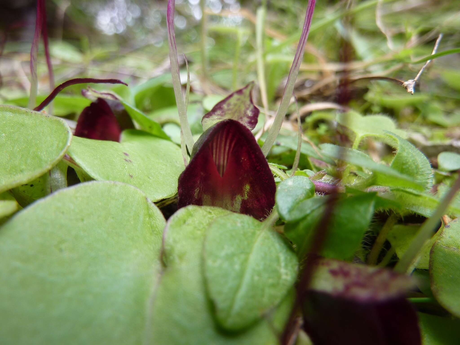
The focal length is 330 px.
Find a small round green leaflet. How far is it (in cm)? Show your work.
Position in the image: (246, 269)
Opposite edges: (245, 215), (247, 326)
Span in the image = sqrt((247 - 245)^2 + (326 - 215)^2) = 111 px
Real span ≈ 1.0 cm
Depth = focal length * real span / span in the image = 330 * 1.0 / 111 = 3.0 cm
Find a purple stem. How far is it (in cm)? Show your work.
Position in the image: (74, 83)
Opposite edges: (33, 109), (121, 80)
Span in the image = sqrt((121 - 33)^2 + (109 - 80)^2) = 93 px
Real span ≈ 1.3 cm
Depth = focal length * real span / span in the image = 330 * 1.3 / 93 = 4.6 cm
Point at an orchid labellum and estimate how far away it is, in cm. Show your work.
Position in the image: (229, 161)
Opposite edges: (228, 208), (232, 93)
Span in the image = sqrt((232 - 228)^2 + (208 - 93)^2) = 115 px
Real span ≈ 1.4 cm
Depth = focal length * real span / span in the image = 330 * 1.4 / 115 = 4.0 cm
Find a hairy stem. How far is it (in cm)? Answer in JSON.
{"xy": [381, 239], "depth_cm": 4.4}
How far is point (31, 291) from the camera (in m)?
0.029
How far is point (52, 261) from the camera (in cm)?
3.1
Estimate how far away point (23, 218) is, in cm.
3.2
